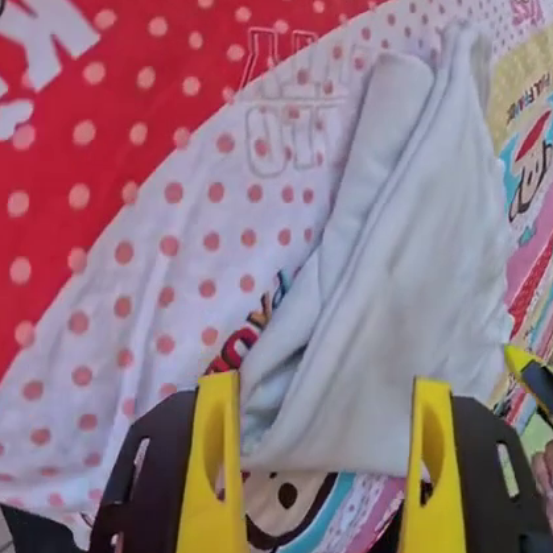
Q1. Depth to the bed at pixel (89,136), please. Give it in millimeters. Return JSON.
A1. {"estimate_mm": 119}

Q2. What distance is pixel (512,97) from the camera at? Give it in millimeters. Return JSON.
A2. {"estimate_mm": 368}

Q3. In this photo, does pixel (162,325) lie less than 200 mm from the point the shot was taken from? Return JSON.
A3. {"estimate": true}

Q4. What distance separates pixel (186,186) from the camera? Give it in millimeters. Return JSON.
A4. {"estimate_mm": 152}

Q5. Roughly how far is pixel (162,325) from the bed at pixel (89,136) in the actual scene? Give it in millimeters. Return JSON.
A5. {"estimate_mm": 80}

